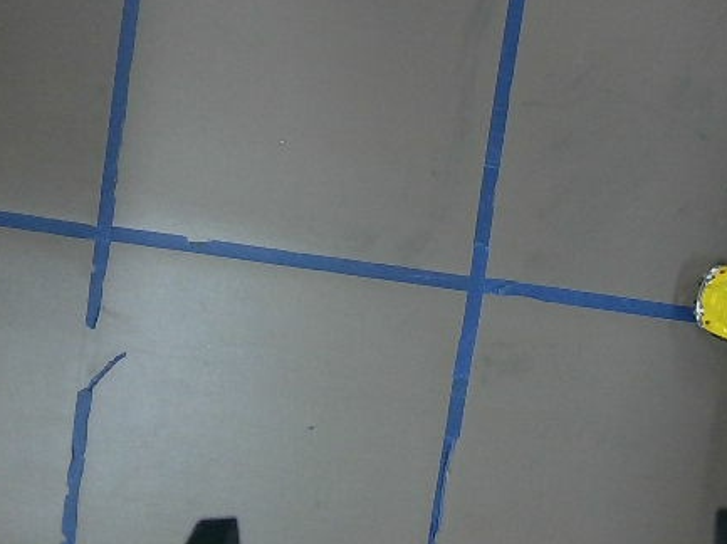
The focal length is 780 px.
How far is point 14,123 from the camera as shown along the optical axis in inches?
20.54

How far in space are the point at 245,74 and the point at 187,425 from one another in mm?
236

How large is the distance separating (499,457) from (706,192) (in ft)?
0.724

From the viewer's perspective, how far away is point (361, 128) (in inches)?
19.75

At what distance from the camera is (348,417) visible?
1.717ft

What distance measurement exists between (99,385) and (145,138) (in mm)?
168

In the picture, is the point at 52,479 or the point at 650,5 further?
the point at 52,479

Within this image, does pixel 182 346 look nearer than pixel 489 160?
No

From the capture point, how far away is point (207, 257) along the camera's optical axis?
20.49 inches

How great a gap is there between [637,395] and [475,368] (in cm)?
10.8

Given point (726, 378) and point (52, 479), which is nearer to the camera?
point (726, 378)

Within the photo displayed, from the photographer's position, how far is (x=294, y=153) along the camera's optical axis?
1.665 ft

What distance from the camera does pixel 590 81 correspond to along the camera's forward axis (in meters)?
0.485

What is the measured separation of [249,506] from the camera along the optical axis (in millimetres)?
536

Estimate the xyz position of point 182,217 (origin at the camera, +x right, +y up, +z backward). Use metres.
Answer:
(-0.119, 0.036, -0.519)

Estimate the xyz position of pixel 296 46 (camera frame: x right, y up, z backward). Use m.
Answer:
(-0.043, 0.146, -0.500)

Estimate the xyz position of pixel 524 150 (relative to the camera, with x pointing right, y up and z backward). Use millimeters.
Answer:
(104, 79, -493)

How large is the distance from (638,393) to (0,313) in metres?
0.427

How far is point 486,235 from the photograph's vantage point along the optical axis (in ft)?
1.646

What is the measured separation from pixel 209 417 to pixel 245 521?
7.5 centimetres

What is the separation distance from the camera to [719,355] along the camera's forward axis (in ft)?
1.631
